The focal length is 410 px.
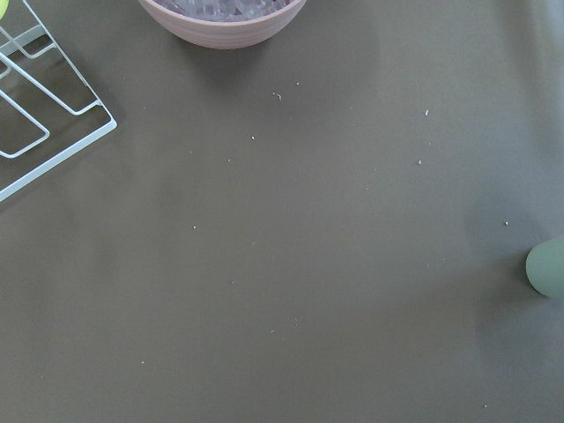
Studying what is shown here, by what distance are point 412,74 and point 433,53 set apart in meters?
0.038

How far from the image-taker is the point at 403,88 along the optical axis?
458 millimetres

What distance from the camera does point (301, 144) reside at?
43.3 cm

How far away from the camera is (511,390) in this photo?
0.409 m

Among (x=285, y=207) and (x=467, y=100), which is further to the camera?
(x=467, y=100)

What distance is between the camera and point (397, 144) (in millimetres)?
445

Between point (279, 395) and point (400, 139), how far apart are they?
0.290 m

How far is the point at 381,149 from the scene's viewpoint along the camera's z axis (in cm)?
44.2

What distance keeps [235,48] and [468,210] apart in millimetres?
296

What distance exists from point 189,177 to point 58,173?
12.6 cm

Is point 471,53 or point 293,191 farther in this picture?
point 471,53

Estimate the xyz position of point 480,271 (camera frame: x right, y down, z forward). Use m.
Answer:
(0.207, 0.061, 0.428)

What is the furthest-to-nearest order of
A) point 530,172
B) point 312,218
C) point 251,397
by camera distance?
point 530,172 → point 312,218 → point 251,397

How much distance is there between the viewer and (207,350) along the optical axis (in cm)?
38.6

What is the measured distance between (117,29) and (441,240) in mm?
408

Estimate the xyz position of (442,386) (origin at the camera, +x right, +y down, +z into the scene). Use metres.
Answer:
(0.158, 0.170, 0.403)

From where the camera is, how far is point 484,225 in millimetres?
438

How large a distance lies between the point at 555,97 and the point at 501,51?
0.082 metres

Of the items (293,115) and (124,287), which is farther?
(293,115)

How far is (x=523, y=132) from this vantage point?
46.4 cm

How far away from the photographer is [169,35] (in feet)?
1.442

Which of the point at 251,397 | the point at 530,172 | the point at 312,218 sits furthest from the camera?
the point at 530,172

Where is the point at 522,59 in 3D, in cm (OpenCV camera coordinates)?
(28.3, -18.3, 48.2)
